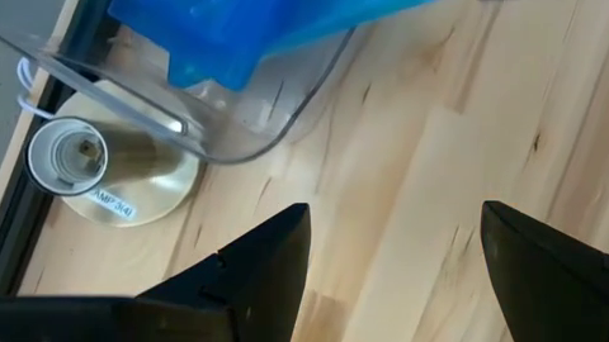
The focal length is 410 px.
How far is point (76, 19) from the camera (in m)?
0.284
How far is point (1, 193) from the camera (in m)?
0.282
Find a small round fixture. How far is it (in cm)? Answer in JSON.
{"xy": [85, 160], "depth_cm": 21.4}
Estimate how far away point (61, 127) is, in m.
0.209
